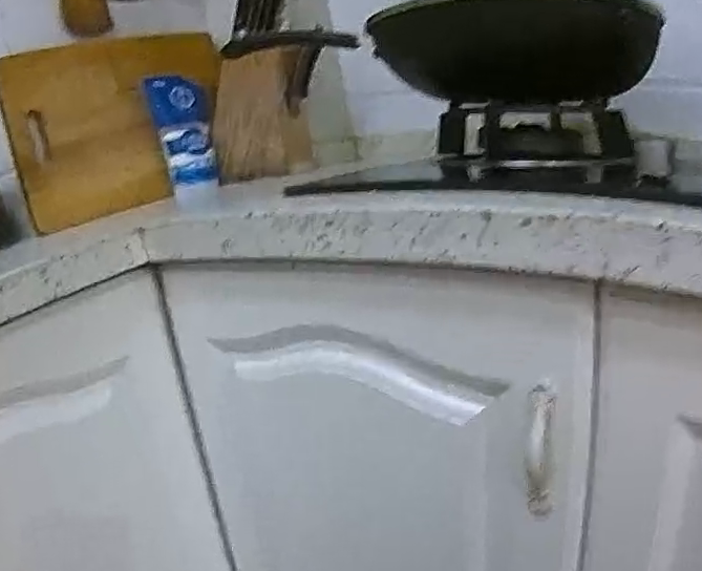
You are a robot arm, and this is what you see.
A straight line from the surface at (291,239) to the surface at (427,246) would be 0.122 m long.
Looking through the camera, the surface at (369,294) is about 0.513 m away.
In the comparison between the surface at (210,367) and the surface at (291,239), the closer to the camera is the surface at (291,239).
The surface at (614,486) is at a depth of 0.424 m.
